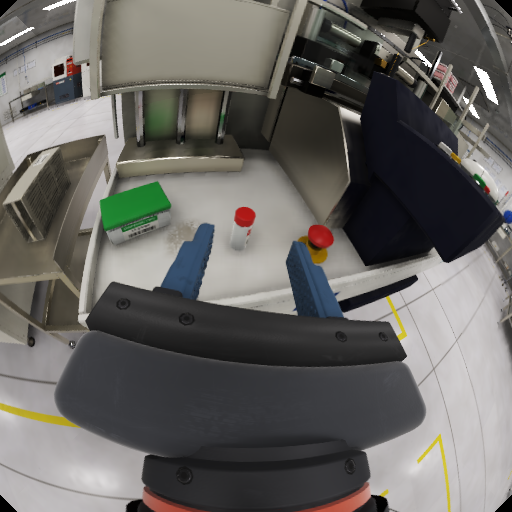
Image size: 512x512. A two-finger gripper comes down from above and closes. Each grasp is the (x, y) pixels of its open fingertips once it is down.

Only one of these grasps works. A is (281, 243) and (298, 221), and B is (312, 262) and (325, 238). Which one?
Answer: B

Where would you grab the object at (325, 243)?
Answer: [[296, 234], [330, 258]]

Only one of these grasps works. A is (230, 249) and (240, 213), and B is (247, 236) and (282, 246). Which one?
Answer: A

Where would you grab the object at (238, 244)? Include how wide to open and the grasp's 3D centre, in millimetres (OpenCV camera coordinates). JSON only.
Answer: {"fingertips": [[223, 227], [258, 235]], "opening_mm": 44, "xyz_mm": [-18, -30, 259]}

